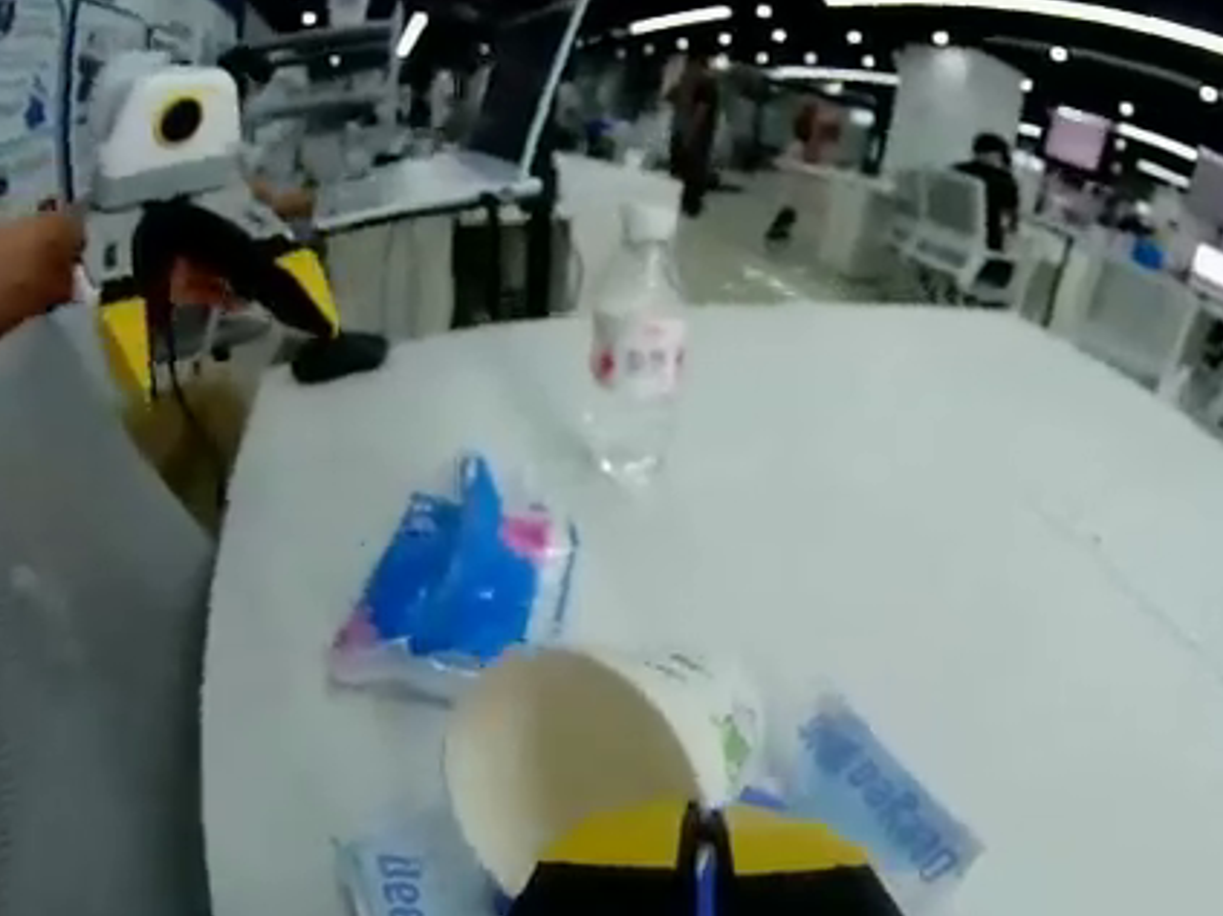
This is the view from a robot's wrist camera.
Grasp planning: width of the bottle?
5.4 cm

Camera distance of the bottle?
34.3 cm

